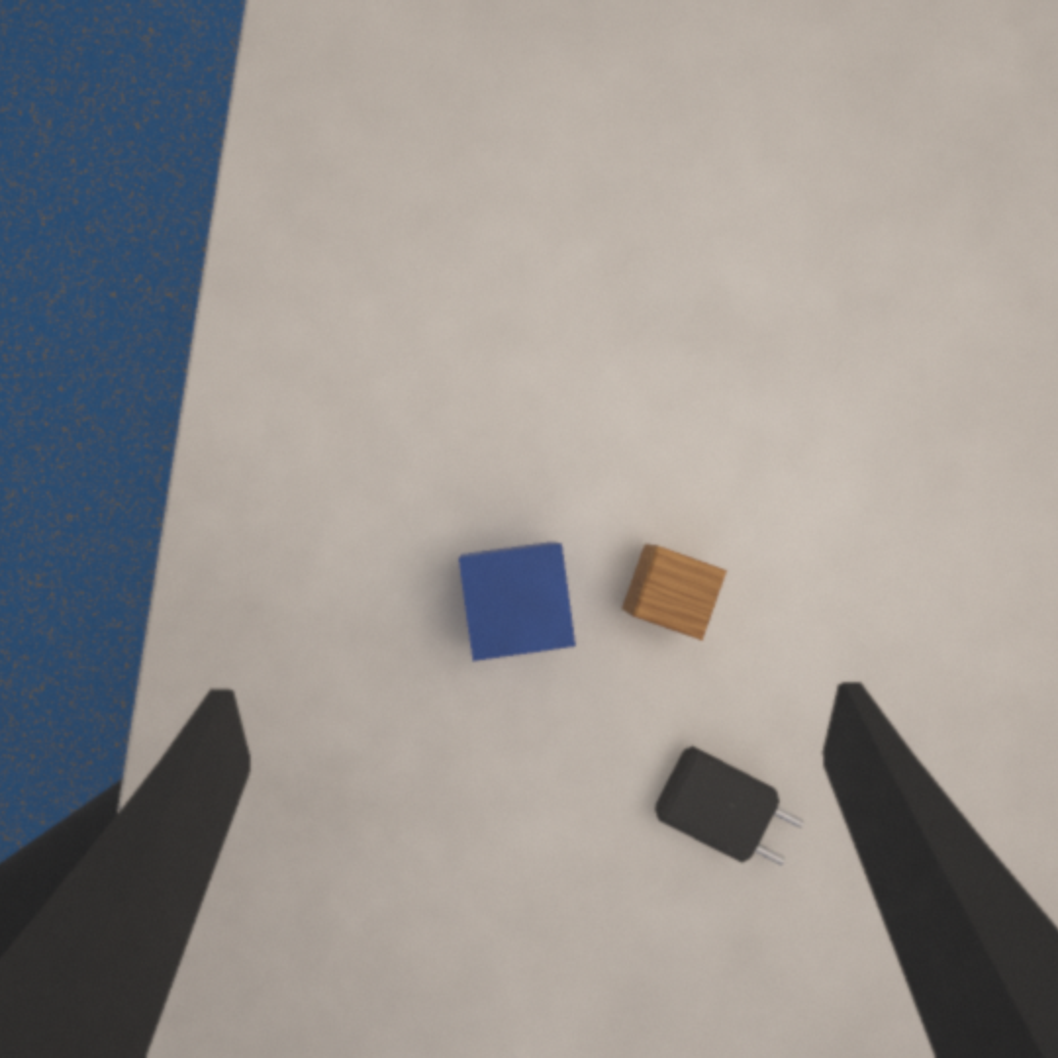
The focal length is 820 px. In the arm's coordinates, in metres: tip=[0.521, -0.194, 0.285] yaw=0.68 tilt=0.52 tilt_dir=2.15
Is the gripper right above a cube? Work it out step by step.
Cube: pixel (516, 600)
Going straight down, the gripper lands at: (508, 600)
Offset right in the image ~ 0.004 m
Offset up in the image ~ 0.000 m
Image right, in the arm's axes = (cos(yaw), sin(yaw)) = (cos(0.68), sin(0.68)) = (0.778, 0.629)
Image up, in the arm's axes = (-sin(yaw), cos(yaw)) = (-0.629, 0.778)
Move = offset right * image right + offset up * image up = 0.004 * (0.778, 0.629) + 0.000 * (-0.629, 0.778) = (0.003, 0.003) m
New position = tip + move = (0.521, -0.194) + (0.003, 0.003) = (0.524, -0.191) m
Length of the move = sqrt(0.003**2 + 0.003**2) = 0.004 m
Lined up (within 0.02 m)? 0.004 < 0.02, so yes
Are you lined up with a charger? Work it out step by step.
Charger: pixel (721, 806)
Going straight down, the gripper lands at: (508, 600)
Offset right in the image ~ 0.096 m
Offset up in the image ~ -0.097 m
Image right, in the arm's axes = (cos(yaw), sin(yaw)) = (cos(0.68), sin(0.68)) = (0.778, 0.629)
Image up, in the arm's axes = (-sin(yaw), cos(yaw)) = (-0.629, 0.778)
Move = offset right * image right + offset up * image up = 0.096 * (0.778, 0.629) + (-0.097) * (-0.629, 0.778) = (0.136, -0.015) m
New position = tip + move = (0.521, -0.194) + (0.136, -0.015) = (0.657, -0.209) m
Length of the move = sqrt(0.136**2 + (-0.015)**2) = 0.137 m
Lined up (within 0.02 m)? 0.137 >= 0.02, so no
